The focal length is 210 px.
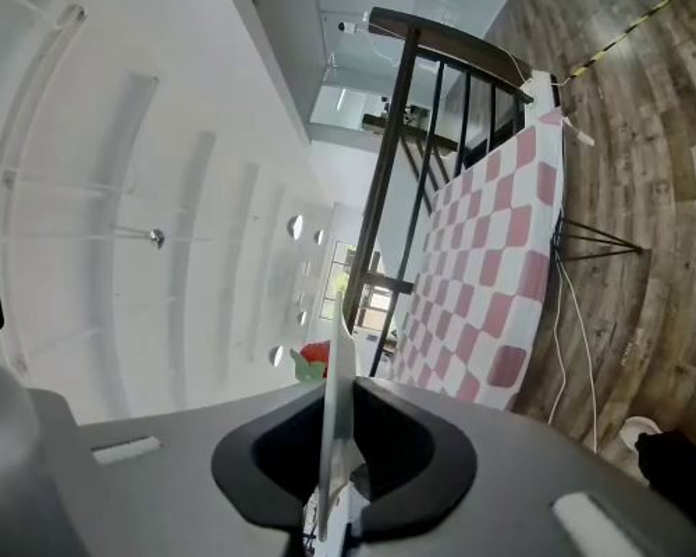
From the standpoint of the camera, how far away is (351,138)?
10.476 feet

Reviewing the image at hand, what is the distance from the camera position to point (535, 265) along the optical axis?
30.9 centimetres

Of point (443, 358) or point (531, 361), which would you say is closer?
point (531, 361)

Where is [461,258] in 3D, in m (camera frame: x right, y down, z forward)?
(0.327, -0.057, 0.561)

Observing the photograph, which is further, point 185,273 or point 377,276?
point 185,273

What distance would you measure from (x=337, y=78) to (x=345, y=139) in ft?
5.010

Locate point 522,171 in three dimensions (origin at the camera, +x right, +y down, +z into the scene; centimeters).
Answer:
(37.0, -22.4, 33.7)

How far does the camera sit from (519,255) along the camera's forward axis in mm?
333

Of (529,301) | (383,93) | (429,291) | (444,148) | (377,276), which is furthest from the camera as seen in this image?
(383,93)

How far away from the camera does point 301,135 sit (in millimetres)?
2756

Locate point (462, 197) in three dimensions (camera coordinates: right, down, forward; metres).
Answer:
(0.374, -0.264, 0.605)

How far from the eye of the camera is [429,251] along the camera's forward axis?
0.830m

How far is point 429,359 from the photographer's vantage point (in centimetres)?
61.6

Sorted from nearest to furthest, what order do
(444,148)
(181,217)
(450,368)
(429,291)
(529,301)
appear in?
1. (529,301)
2. (450,368)
3. (429,291)
4. (444,148)
5. (181,217)

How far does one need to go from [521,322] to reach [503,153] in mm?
410

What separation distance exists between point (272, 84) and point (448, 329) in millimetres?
2552

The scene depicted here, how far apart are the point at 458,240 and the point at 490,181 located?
199 mm

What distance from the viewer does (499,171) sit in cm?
42.3

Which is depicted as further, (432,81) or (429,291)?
(432,81)

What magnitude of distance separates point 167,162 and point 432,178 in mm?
3457

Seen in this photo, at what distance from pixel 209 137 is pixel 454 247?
393.5cm

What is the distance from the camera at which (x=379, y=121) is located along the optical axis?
2149 millimetres

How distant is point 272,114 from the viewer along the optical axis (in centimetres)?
214.7
